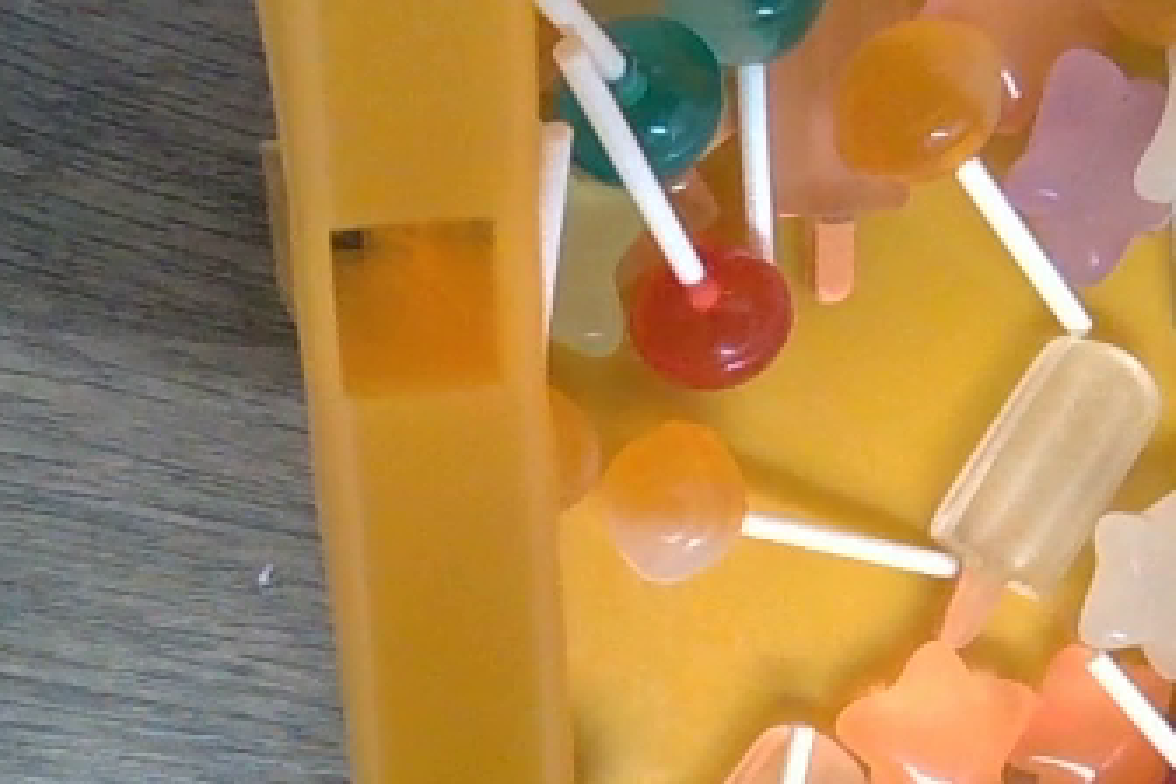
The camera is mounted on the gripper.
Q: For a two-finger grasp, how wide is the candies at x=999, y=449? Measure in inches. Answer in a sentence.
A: The candies at x=999, y=449 is roughly 0.6 inches across.
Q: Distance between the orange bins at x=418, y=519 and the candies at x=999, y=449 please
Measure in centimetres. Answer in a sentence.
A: The Euclidean distance from the orange bins at x=418, y=519 to the candies at x=999, y=449 measures 9.5 centimetres.
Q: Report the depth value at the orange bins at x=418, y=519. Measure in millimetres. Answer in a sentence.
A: Relative to the camera, the orange bins at x=418, y=519 sits at a depth of 61 millimetres.
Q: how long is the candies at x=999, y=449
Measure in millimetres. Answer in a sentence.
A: The physical length of the candies at x=999, y=449 comes to roughly 34 millimetres.
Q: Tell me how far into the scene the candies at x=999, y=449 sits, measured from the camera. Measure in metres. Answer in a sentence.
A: Relative to the camera, the candies at x=999, y=449 sits at a depth of 0.139 metres.
